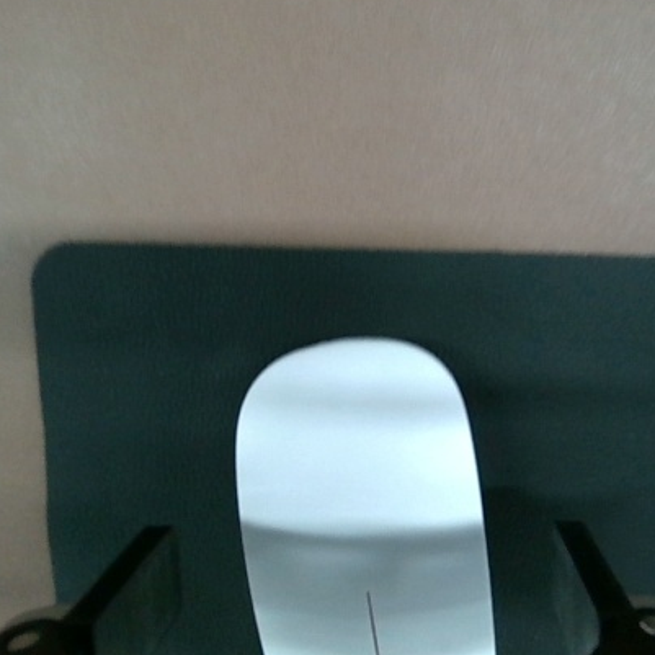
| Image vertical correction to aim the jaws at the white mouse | up |
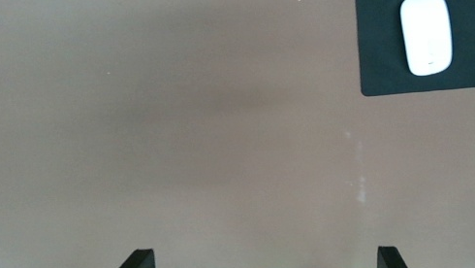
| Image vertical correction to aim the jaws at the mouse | up |
